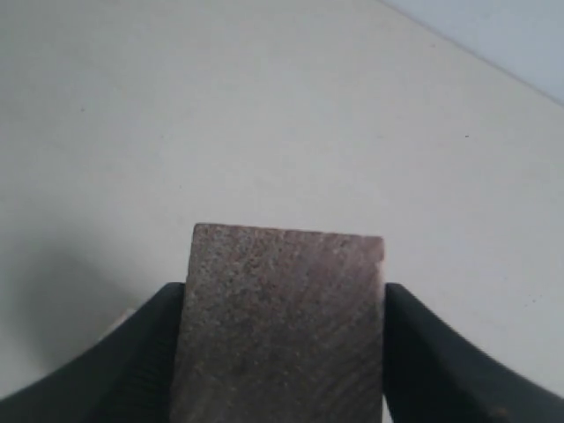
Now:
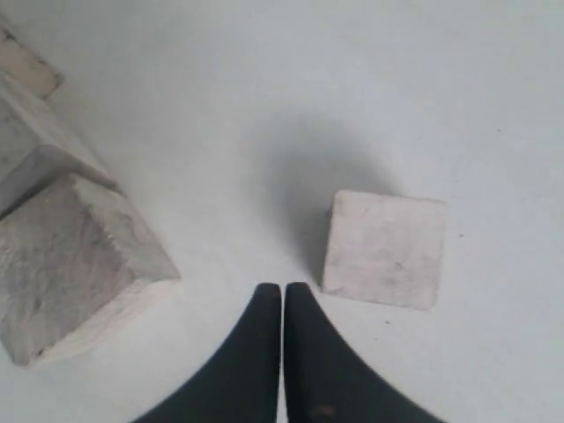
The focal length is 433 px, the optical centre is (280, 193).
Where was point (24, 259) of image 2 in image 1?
out of view
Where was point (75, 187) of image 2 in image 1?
out of view
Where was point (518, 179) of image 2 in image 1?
out of view
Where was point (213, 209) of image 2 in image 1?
out of view
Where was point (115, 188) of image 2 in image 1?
out of view
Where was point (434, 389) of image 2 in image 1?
out of view
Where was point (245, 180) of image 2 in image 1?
out of view
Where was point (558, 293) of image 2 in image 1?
out of view
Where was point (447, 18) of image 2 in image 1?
[494, 320]
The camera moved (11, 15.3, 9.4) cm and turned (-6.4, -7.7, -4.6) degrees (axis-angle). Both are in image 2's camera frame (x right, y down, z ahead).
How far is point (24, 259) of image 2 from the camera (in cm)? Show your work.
Same point in image 1: out of view, so can't triangulate
Estimated depth ≈ 15.0 cm
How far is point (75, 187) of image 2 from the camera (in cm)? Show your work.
Same point in image 1: out of view, so can't triangulate
Estimated depth ≈ 15.3 cm
